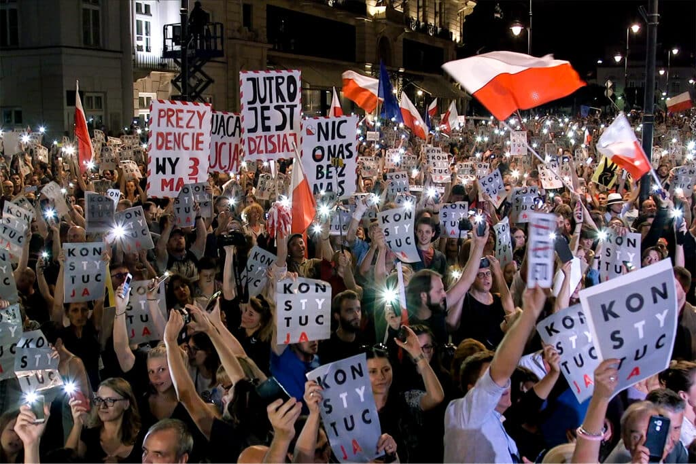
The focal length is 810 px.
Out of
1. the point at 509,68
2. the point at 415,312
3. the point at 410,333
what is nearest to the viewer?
the point at 410,333

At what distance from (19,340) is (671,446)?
13.4 feet

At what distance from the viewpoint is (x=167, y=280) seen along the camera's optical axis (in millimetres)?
7246

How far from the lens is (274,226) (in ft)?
30.0

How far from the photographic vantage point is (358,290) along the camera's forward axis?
761 centimetres

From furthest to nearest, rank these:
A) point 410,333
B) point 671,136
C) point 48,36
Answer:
1. point 48,36
2. point 671,136
3. point 410,333

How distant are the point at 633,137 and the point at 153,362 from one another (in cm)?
723

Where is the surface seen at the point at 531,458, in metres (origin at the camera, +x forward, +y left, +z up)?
(4.68, -1.06, -1.32)

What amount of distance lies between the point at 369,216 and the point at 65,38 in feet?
74.8

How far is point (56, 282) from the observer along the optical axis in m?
7.31

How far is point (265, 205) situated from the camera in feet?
42.0

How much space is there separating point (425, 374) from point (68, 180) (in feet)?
37.2

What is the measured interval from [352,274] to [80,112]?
8.42 metres

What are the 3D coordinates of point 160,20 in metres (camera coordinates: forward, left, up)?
(35.12, 8.17, 9.25)

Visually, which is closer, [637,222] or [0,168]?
[637,222]

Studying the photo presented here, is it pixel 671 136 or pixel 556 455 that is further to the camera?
pixel 671 136

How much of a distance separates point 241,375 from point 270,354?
35.7 inches

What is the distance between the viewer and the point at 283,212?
8656 millimetres

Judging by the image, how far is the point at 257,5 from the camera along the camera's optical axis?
39.2 meters

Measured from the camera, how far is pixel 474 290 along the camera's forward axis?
22.6ft

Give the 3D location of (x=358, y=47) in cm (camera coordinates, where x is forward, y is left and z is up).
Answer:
(5181, -68, 1189)

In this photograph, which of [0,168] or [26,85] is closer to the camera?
[0,168]

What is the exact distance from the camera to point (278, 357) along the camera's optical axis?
5.65m
